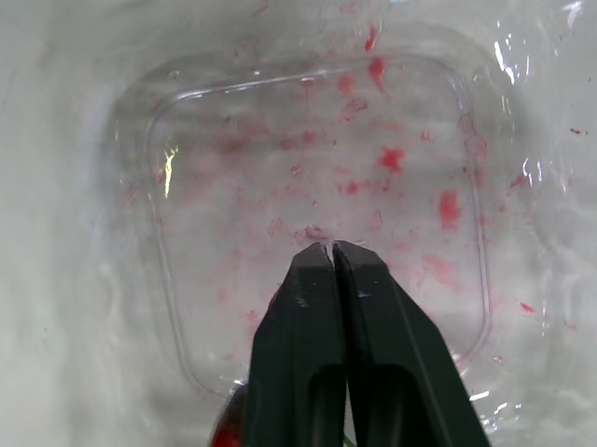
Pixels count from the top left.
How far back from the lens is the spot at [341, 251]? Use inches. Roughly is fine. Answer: 3 in.
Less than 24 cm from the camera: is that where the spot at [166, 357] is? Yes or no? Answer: Yes
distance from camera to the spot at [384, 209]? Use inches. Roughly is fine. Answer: The spot at [384, 209] sits about 5 in away.
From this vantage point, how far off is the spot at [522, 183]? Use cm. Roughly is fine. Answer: Estimated at 12 cm.
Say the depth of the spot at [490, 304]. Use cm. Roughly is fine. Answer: Looks like 12 cm.
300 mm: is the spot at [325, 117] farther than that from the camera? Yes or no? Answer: No
